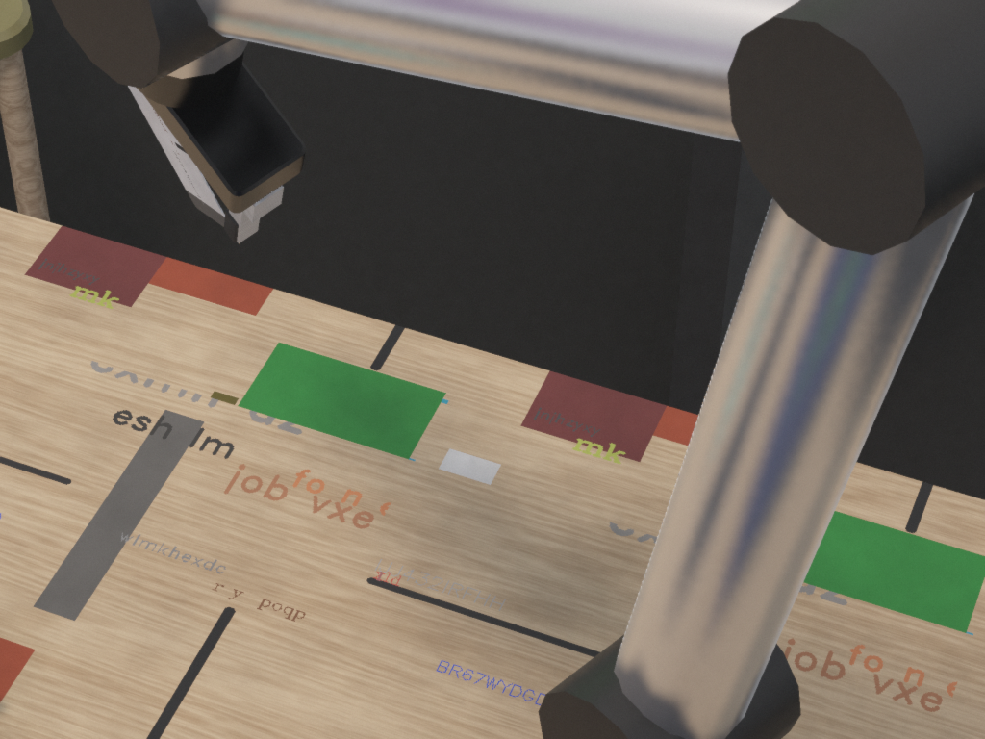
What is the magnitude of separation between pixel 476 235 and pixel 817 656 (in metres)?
1.329

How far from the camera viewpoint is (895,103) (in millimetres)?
768

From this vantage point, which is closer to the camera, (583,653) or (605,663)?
(605,663)

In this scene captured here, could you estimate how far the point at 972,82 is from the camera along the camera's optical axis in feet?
2.563

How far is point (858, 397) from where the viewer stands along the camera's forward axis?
3.033ft

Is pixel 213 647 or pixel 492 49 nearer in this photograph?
pixel 492 49

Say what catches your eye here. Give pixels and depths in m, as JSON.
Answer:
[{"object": "card", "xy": [181, 163], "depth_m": 1.304}]

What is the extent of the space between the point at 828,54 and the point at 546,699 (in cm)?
47.8

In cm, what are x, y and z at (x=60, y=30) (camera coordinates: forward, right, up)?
(286.5, -50.8, 39.8)

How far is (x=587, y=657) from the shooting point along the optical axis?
1353mm

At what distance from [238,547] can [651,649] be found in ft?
1.231

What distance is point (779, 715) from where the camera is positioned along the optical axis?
3.857 ft

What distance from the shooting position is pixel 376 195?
8.776ft

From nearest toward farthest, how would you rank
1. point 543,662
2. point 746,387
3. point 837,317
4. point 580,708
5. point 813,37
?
point 813,37, point 837,317, point 746,387, point 580,708, point 543,662

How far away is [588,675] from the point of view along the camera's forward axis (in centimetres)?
116.0

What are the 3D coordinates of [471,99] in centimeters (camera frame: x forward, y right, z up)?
(278.8, -2.4, 30.8)

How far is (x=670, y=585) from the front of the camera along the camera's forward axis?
3.471 ft

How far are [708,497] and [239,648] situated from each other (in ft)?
1.430
